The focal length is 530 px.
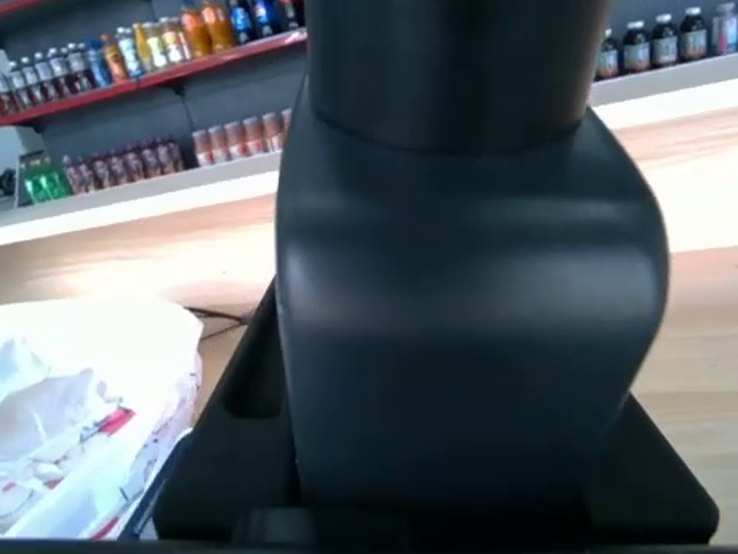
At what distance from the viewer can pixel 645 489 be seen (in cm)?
7.2

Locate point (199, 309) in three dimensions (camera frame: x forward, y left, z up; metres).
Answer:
(0.678, 0.217, -0.043)

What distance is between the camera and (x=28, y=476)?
43.8 cm

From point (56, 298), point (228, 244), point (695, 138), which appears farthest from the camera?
point (56, 298)

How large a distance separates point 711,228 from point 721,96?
0.173 m

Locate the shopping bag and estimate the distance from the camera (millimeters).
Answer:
[16, 410], 521 millimeters

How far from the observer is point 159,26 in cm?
188.3

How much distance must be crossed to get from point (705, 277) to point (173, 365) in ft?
1.558

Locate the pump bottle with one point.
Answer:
(465, 281)

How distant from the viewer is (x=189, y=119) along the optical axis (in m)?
2.125

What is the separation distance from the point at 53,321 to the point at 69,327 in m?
0.016

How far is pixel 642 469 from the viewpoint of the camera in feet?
0.244

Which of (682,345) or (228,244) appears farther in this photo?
(228,244)

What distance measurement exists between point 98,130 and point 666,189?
2223 mm

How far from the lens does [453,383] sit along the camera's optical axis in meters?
0.055

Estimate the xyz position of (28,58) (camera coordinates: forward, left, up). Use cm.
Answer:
(204.7, 132.3, 84.9)

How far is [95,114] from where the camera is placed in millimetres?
2127

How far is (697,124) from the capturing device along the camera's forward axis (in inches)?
18.30

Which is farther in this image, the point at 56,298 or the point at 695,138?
the point at 56,298
